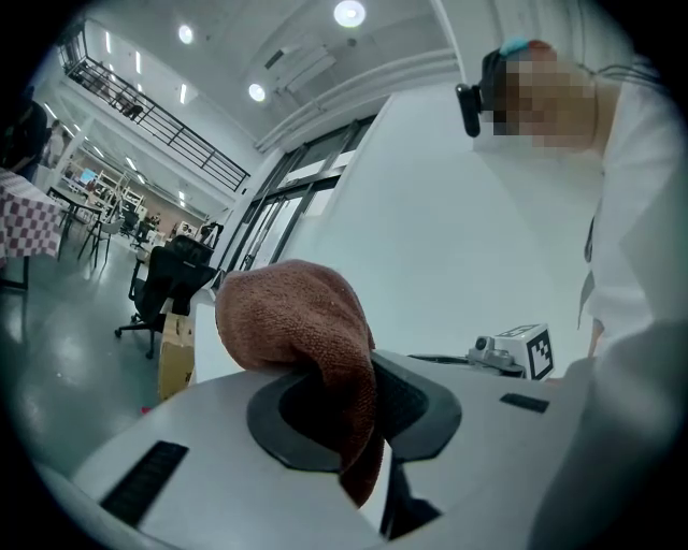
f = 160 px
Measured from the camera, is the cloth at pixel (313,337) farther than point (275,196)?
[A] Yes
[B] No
B

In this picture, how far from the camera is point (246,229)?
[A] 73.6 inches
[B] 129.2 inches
B

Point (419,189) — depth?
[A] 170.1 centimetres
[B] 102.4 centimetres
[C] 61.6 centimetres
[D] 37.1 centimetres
B

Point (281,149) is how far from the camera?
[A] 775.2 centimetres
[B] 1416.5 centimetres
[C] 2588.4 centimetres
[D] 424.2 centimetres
D

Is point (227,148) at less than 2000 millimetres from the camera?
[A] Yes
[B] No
B

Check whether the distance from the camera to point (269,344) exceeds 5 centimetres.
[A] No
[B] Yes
B

